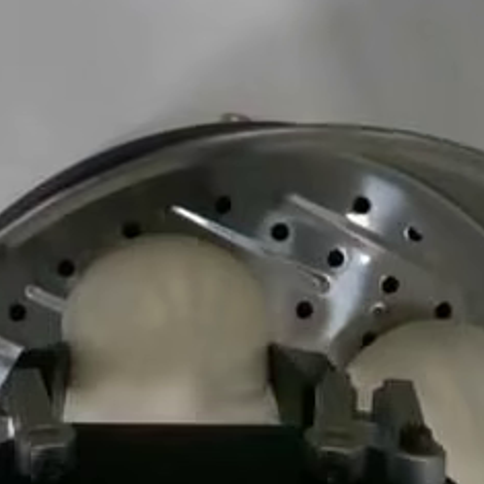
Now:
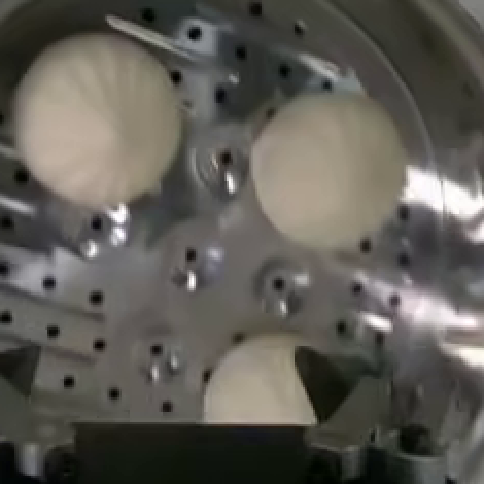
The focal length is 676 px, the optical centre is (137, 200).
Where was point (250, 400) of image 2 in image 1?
out of view
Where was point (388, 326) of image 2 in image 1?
out of view
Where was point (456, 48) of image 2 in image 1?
out of view
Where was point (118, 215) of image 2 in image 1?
hidden
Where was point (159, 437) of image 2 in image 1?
on the gripper
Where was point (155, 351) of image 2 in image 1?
out of view
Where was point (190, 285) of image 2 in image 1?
out of view
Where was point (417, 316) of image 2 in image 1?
out of view
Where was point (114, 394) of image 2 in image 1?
out of view
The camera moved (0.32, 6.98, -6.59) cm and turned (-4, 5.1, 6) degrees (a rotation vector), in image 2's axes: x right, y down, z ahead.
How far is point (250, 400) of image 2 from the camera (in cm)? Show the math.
Match in image 1: out of view, so can't triangulate
Depth ~ 32.1 cm
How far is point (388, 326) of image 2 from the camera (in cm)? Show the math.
Match in image 1: out of view, so can't triangulate
Depth ~ 36.6 cm
